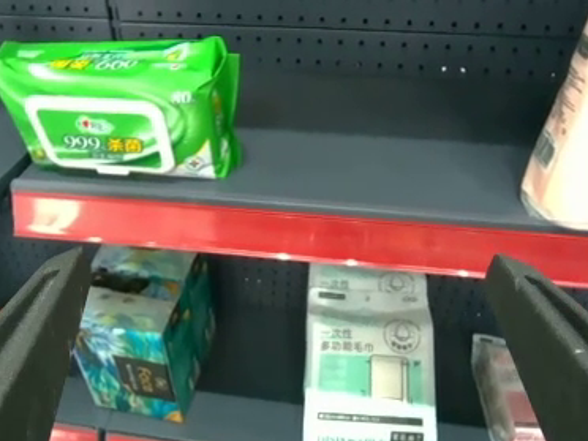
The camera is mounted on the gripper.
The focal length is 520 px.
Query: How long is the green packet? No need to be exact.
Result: 0.17 meters.
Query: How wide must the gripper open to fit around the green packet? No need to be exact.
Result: 0.10 meters.
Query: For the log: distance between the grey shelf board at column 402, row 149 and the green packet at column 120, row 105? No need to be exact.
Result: 0.26 meters.
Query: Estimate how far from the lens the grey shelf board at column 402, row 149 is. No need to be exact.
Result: 0.48 meters.
